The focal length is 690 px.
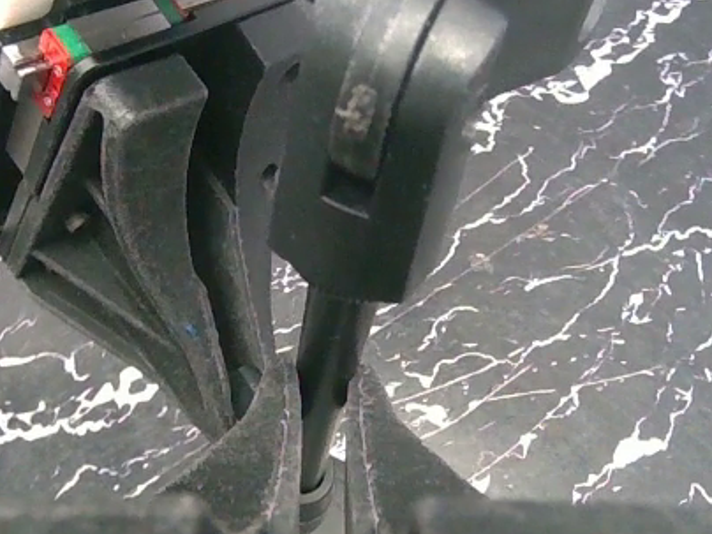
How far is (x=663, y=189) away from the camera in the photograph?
1.379ft

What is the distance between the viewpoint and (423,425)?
349 mm

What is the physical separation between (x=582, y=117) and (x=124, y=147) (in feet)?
1.237

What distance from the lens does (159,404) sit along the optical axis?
0.354m

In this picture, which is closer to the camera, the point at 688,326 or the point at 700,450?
the point at 700,450

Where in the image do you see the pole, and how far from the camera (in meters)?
(339, 326), 0.118 meters

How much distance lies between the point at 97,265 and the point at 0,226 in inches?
1.16

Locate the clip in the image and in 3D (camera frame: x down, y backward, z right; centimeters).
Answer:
(406,124), at (-1.6, -7.8, 0.6)

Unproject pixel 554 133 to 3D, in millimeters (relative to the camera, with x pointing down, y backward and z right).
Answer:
(-84, -441, 125)

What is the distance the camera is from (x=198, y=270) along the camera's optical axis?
0.185m

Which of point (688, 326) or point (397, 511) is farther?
point (688, 326)

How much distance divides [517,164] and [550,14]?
34.4 cm

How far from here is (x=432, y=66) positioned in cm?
7.6

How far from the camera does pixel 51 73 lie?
0.127 m

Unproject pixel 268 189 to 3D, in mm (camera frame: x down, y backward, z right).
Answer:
(-20, -179, -23)

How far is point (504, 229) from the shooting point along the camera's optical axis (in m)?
0.406

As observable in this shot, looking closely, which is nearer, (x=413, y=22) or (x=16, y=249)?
(x=413, y=22)

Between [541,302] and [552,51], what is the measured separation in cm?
29.8

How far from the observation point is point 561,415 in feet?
1.156
